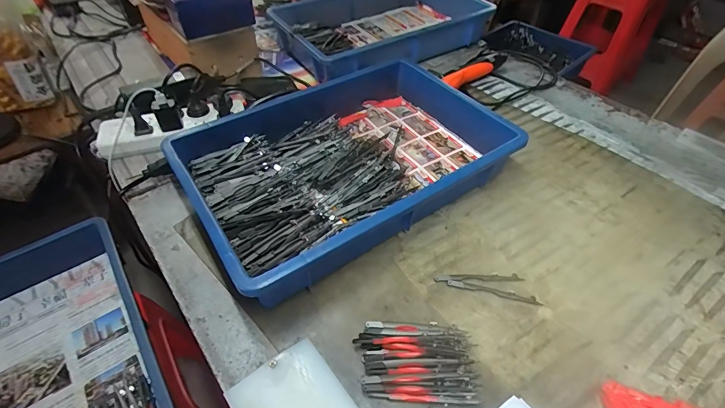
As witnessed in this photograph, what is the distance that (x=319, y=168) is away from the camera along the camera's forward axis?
53.6 centimetres

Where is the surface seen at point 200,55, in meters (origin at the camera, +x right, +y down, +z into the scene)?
(-0.285, -0.262, 0.646)

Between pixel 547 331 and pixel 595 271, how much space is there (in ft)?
0.384

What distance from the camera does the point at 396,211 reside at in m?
0.418

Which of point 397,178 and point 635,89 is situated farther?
point 635,89

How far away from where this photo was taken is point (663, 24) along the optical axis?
82.33 inches

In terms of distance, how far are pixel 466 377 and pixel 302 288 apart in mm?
195

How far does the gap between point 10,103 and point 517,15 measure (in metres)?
2.258

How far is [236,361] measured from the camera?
377 millimetres

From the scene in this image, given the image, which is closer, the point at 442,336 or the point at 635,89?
the point at 442,336

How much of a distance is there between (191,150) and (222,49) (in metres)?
0.260

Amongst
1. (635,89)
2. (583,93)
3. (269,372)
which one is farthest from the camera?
(635,89)

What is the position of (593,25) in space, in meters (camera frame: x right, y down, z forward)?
(1.220, -0.944, 1.938)

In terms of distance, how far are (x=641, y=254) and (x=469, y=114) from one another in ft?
0.980

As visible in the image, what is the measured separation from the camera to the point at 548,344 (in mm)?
395

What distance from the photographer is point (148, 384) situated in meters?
0.458

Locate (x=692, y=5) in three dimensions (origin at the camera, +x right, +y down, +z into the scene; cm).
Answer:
(176.8, -106.4, 196.9)

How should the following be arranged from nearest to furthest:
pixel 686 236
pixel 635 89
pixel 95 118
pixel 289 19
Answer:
pixel 686 236, pixel 95 118, pixel 289 19, pixel 635 89

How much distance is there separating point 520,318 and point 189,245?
41.2cm

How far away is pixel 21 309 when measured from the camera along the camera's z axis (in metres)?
0.586

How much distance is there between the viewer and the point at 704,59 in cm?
76.5

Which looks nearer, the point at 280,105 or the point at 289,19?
the point at 280,105

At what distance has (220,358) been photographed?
37.9 cm
